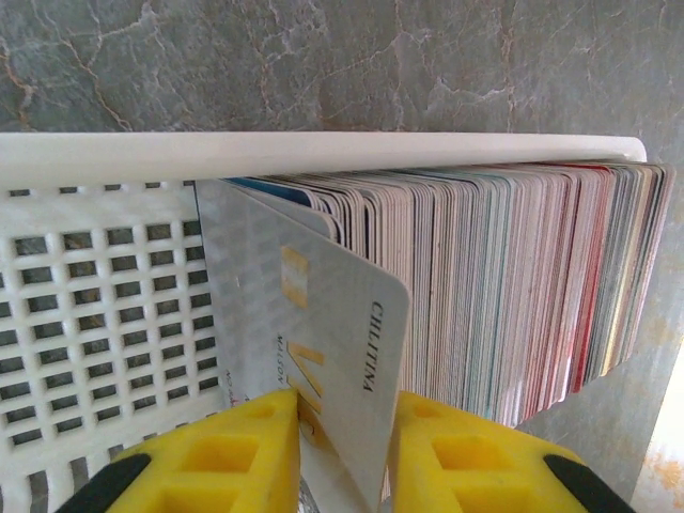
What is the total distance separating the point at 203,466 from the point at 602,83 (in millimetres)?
244

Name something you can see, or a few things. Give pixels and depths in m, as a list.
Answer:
- credit card (331, 310): 0.072 m

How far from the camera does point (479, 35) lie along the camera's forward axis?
16.0 cm

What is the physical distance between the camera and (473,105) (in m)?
0.168

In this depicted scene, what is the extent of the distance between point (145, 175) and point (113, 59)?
47 millimetres

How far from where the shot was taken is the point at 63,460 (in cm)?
11.5

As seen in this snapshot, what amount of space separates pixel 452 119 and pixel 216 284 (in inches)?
4.32

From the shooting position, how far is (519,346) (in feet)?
0.402

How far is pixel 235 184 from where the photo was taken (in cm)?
9.4

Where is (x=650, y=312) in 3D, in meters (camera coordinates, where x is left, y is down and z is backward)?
(-0.248, 0.049, -0.338)

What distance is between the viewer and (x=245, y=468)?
2.77 inches

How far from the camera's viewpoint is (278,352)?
0.307 feet

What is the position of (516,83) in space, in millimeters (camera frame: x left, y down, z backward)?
(-73, -73, -178)

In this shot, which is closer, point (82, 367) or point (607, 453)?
point (82, 367)

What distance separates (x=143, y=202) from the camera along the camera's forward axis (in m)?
0.111

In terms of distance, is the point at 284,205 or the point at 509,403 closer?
the point at 284,205

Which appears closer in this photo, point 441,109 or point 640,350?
point 441,109

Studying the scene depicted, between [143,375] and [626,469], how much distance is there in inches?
19.28
